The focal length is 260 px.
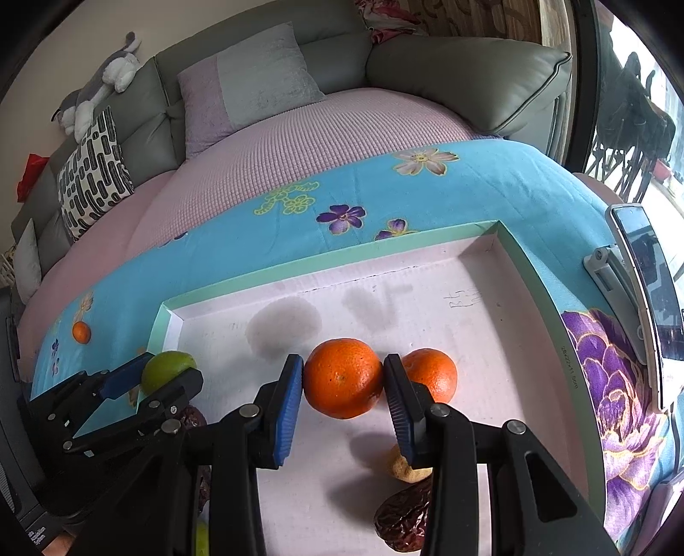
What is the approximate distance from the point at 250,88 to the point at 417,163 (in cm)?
53.7

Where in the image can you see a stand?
[617,288]

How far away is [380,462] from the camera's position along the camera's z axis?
12.4 centimetres

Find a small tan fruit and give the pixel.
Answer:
[406,468]

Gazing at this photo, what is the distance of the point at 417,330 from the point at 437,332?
0.52 inches

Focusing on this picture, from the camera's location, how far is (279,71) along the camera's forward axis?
48.4 cm

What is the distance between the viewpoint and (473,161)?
0.261 metres

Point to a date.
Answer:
(404,520)

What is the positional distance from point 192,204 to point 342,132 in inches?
11.03

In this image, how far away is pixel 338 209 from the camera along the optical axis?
257 mm

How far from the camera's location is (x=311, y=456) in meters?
0.133

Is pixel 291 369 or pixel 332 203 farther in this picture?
pixel 332 203

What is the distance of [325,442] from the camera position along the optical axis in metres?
0.137

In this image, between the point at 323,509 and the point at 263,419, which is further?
the point at 323,509

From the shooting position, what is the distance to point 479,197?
0.732 ft

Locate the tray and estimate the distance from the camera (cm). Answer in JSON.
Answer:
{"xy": [329, 267], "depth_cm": 18.9}

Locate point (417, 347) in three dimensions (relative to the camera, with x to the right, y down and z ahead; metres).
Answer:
(0.048, 0.034, 0.158)

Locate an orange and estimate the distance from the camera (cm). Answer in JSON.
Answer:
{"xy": [343, 377], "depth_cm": 10.9}

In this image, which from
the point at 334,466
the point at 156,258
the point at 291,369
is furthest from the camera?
the point at 156,258

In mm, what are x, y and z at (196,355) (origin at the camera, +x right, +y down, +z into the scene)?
(-122, 52, 193)

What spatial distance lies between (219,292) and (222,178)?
11.76 inches

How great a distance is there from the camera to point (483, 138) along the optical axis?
33.5 cm
